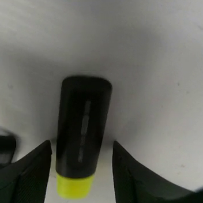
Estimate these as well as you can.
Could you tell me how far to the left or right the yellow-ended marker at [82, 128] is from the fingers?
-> 0.2 cm right
